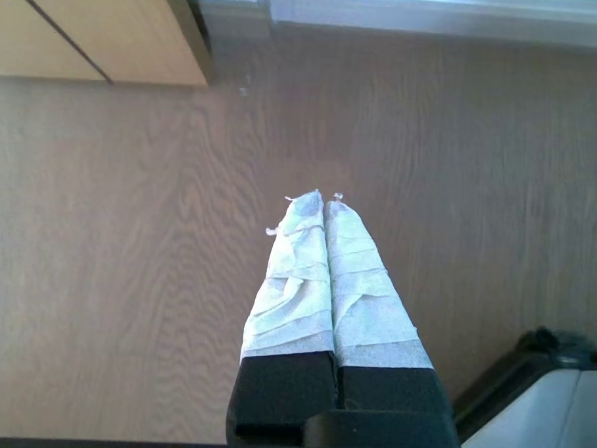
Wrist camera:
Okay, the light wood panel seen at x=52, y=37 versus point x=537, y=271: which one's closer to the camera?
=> The light wood panel seen at x=52, y=37.
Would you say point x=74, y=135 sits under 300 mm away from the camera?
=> No.
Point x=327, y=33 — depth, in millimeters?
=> 709 mm.
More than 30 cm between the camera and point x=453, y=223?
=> Yes.
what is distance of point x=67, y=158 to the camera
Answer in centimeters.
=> 68 cm.
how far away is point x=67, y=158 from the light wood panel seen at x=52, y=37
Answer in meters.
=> 0.20 m.
